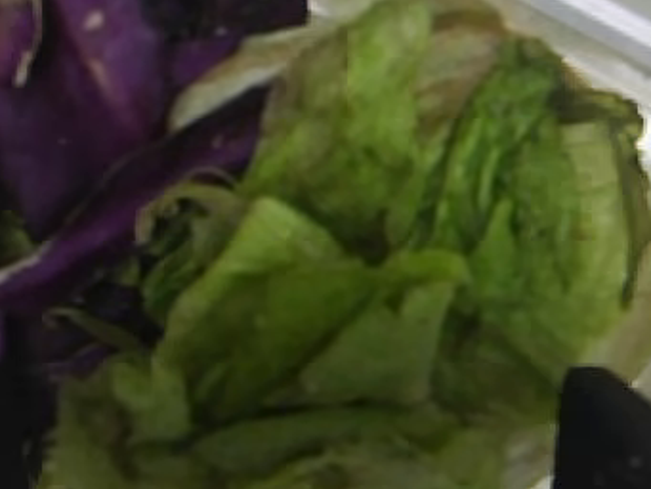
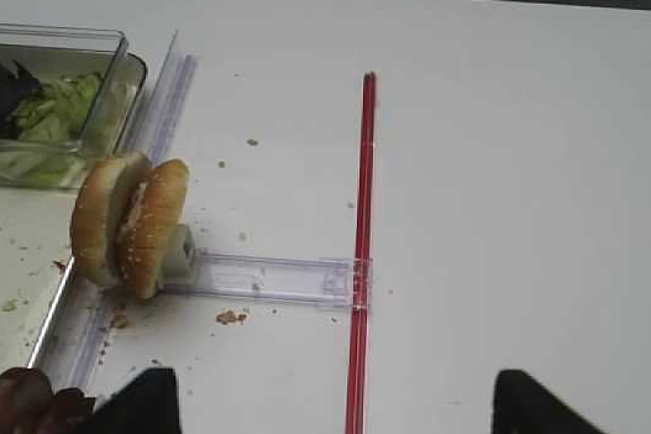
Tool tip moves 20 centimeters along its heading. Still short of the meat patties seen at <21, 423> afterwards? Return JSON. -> {"result": false}
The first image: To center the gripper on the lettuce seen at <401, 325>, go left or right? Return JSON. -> {"result": "right"}
